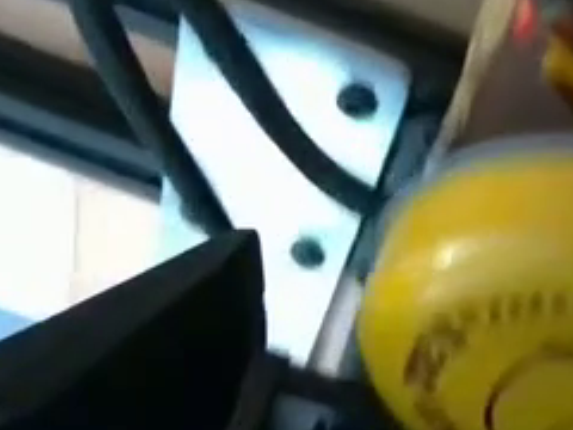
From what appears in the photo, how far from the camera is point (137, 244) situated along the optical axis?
272 mm

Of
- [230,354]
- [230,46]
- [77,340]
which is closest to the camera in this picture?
[77,340]

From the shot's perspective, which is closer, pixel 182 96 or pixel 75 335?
pixel 75 335

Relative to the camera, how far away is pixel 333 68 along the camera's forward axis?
0.531 ft

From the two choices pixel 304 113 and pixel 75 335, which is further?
pixel 304 113

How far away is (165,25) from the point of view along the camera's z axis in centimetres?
17.7

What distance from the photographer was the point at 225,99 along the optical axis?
0.180 meters

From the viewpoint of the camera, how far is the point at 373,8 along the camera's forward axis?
173 millimetres

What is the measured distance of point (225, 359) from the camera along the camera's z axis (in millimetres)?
100

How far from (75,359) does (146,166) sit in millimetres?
136

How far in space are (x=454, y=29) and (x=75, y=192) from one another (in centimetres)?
14.1

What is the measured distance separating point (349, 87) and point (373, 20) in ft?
0.056

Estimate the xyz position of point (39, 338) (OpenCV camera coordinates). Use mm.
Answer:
(-23, 11, 82)

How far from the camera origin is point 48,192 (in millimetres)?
268

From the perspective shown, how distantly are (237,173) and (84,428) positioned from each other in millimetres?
123

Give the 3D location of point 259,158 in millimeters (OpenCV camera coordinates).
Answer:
(-6, -13, 188)

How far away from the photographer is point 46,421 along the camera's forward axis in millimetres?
70
